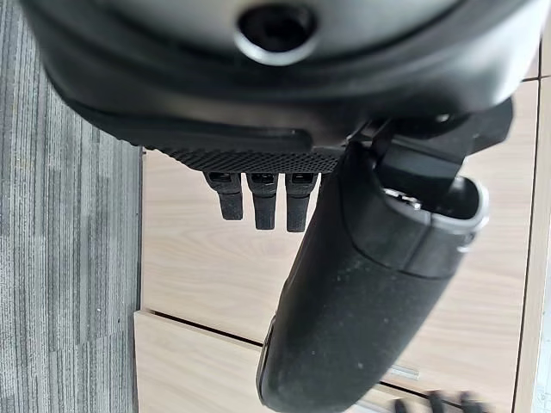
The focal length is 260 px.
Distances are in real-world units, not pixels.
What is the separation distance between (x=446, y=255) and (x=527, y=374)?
0.411 m

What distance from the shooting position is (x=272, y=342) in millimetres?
84

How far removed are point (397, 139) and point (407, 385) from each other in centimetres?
43.5

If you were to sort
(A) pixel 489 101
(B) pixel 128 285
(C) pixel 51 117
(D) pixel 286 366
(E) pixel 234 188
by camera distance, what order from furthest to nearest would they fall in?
(B) pixel 128 285
(C) pixel 51 117
(E) pixel 234 188
(D) pixel 286 366
(A) pixel 489 101

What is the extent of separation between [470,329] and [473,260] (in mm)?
92

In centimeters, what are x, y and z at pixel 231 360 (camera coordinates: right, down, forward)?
(-12.2, 31.3, 56.2)

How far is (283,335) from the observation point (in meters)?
0.078

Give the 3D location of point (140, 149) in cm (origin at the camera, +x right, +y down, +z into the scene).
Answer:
(-37.7, -17.0, 67.0)

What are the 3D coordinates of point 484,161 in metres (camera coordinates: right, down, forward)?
(0.243, -0.067, 0.324)

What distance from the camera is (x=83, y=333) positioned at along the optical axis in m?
0.588

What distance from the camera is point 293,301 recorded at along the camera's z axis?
0.074 meters

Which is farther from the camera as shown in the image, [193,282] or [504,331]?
[193,282]

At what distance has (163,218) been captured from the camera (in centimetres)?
65.8

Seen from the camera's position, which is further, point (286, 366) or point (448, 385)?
point (448, 385)

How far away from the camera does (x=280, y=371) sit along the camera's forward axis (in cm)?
7.9

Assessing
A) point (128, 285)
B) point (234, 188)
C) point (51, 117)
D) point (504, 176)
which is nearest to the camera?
point (234, 188)

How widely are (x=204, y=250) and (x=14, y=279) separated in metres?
0.347

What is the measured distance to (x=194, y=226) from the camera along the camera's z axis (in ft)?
2.002

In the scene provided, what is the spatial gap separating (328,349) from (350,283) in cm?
2.3

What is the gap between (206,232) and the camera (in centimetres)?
59.5

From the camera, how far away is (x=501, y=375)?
0.324 m

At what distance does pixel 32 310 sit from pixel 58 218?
186 mm
